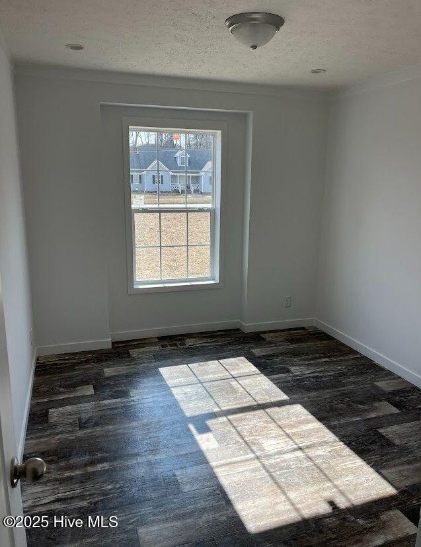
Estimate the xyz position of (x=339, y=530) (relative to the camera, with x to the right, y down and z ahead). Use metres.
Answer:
(0.65, 1.30, 2.10)

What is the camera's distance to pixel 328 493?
2.34 m

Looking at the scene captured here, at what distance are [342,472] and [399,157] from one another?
2651mm

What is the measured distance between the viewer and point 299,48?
2982mm

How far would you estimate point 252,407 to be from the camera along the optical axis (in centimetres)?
323

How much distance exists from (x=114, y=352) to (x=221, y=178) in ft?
7.09

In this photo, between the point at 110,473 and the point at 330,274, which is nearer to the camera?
the point at 110,473

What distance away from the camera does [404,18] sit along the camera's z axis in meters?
2.38

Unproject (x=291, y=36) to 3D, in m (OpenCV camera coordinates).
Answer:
(0.54, -1.56, 2.73)

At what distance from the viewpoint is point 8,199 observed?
2889mm

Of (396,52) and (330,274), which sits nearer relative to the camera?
(396,52)

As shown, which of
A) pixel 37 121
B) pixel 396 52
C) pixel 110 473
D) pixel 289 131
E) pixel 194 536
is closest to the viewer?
pixel 194 536

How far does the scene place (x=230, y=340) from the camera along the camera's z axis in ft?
15.0

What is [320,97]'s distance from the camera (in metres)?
4.52

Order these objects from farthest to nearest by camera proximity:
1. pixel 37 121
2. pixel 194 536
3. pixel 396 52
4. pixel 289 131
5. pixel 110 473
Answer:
pixel 289 131, pixel 37 121, pixel 396 52, pixel 110 473, pixel 194 536

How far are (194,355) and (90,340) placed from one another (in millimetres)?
1091

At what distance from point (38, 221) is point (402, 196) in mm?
3309

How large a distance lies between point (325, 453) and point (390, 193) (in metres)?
2.36

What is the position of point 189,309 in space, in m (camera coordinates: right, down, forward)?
(-0.24, 0.42, 4.73)

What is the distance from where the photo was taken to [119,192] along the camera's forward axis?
4184 millimetres

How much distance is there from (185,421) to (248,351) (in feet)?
4.65

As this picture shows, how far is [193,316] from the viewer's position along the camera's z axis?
477 centimetres

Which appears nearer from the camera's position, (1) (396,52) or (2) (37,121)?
(1) (396,52)
